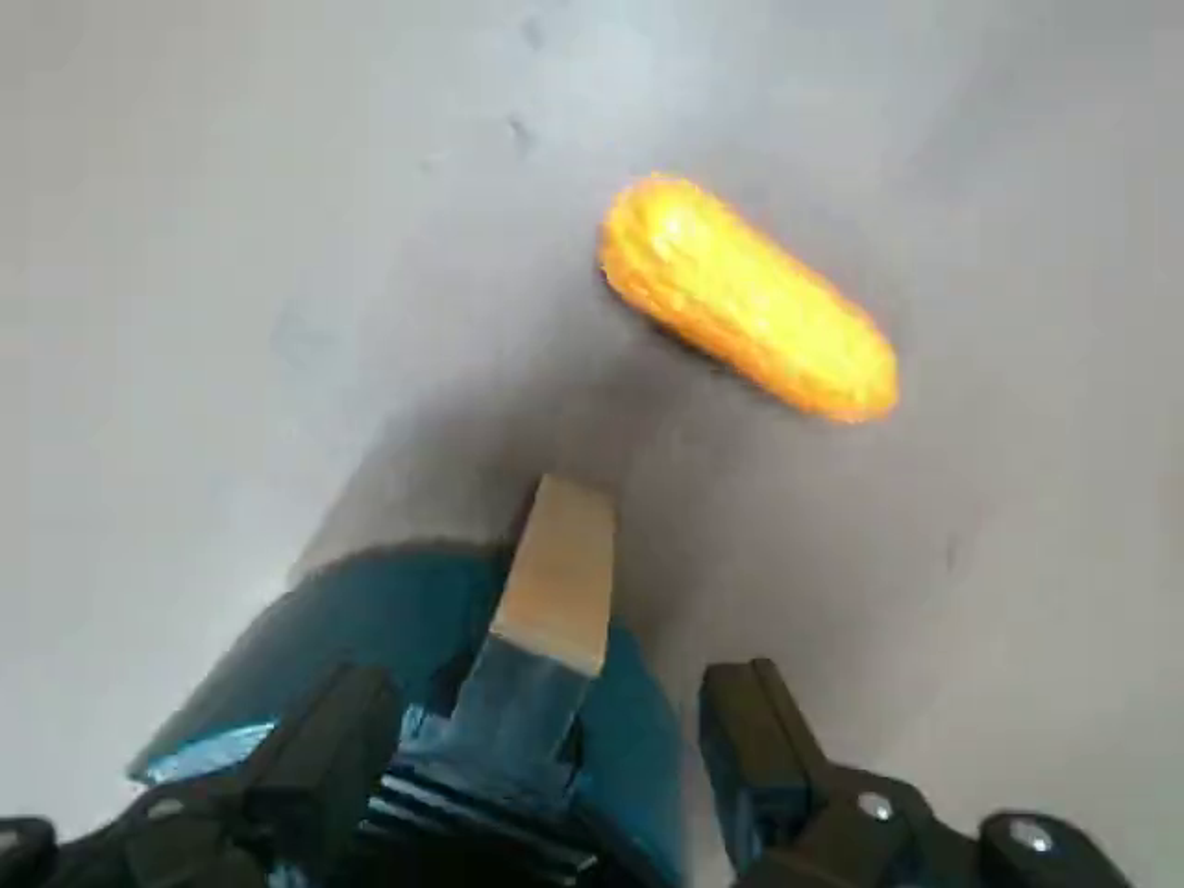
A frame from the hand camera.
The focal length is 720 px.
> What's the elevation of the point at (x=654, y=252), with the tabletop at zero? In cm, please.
4
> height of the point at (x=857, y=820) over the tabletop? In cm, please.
23
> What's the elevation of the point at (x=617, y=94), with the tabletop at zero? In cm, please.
0
